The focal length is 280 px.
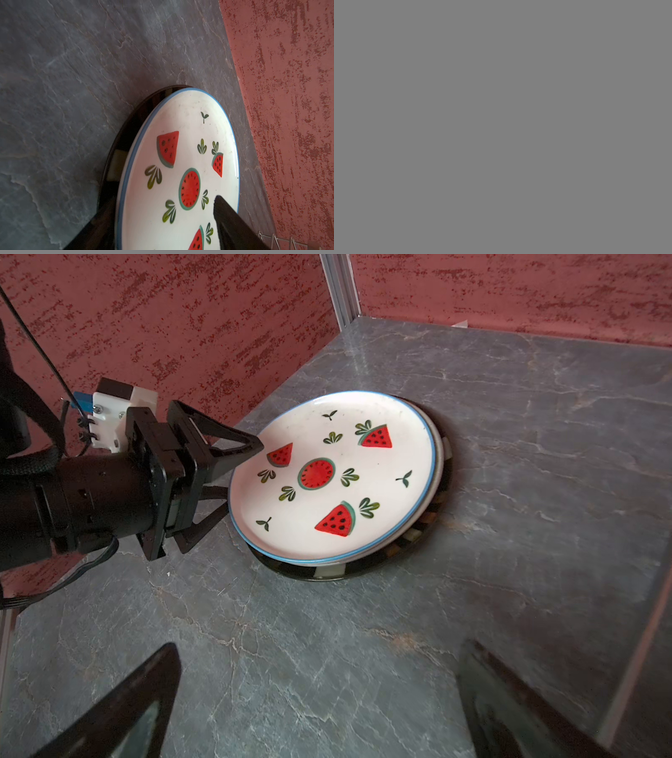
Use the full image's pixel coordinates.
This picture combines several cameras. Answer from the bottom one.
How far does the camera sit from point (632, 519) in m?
0.22

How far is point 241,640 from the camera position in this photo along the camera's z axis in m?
0.25

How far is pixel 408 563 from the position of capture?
245 millimetres

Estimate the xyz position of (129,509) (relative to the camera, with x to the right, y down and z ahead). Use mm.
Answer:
(-136, 2, 175)

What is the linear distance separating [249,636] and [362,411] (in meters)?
0.24

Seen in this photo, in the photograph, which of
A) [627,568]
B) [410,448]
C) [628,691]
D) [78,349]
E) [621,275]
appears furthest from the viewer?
[78,349]

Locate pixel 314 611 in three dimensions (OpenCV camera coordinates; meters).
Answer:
(-0.020, 0.085, 0.246)

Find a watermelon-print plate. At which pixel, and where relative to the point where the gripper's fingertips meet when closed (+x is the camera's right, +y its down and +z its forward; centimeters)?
(330, 476), offset (0.2, -7.6, 19.2)

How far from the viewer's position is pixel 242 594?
0.28 m

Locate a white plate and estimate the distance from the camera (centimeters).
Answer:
[438, 468], 24.4 centimeters

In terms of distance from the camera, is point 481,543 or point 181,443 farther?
point 481,543

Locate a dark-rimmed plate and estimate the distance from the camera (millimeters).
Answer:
[321, 571], 234 millimeters

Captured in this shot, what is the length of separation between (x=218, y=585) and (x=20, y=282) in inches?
14.89

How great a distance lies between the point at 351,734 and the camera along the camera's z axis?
0.637 feet

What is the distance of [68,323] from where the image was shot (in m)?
0.31

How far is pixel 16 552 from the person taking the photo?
0.14 metres

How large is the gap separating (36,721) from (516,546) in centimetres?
47.9

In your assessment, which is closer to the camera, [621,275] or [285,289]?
[621,275]

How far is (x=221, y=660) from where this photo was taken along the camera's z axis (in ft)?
0.81

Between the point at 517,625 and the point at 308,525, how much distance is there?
16.8 cm
